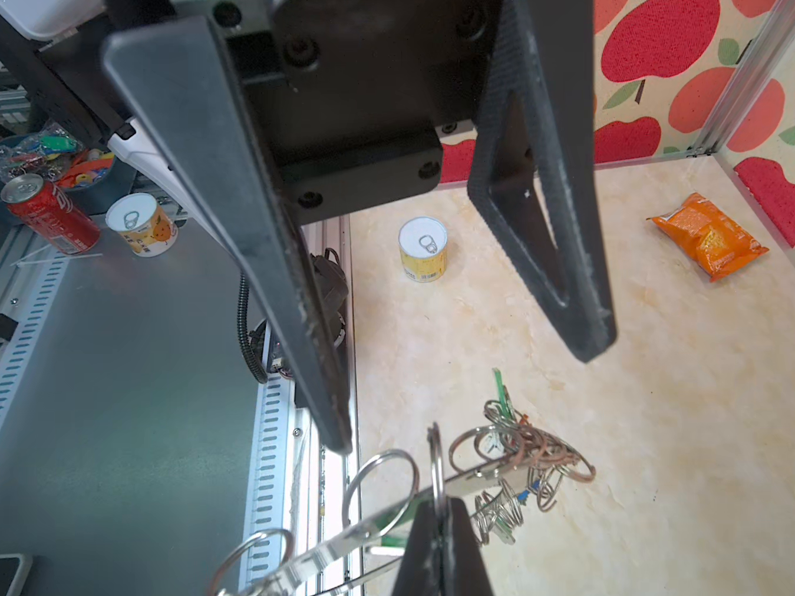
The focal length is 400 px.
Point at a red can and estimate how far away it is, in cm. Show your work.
Position in the image: (34, 197)
Endpoints: (36, 231), (66, 194)
Span in pixels = sqrt((66 - 36)^2 + (231 - 194)^2) = 48 px
Actual span: about 6.8 cm
Depth = focal length * actual span / span in pixels = 400 * 6.8 / 48 = 56.7 cm
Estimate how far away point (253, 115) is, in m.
0.08
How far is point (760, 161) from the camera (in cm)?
71.1
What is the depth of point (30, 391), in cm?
54.4
